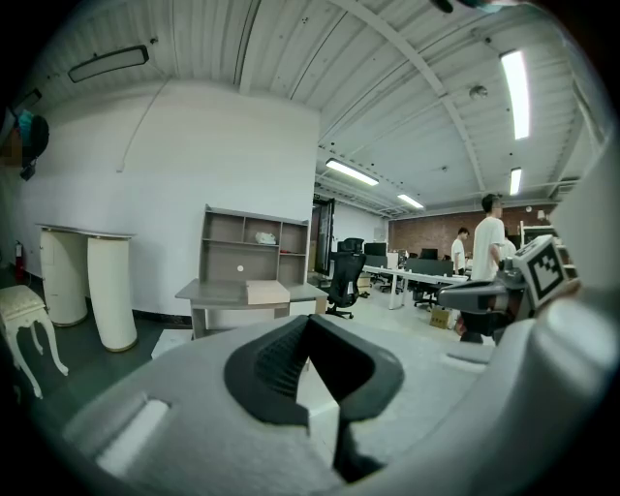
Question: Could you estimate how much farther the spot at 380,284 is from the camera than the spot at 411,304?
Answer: I'd say 1.99 m.

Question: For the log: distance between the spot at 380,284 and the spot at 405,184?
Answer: About 3.31 m apart.

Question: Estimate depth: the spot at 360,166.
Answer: Roughly 2.88 m.

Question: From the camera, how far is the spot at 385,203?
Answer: The camera is 4.42 m from the spot at 385,203.

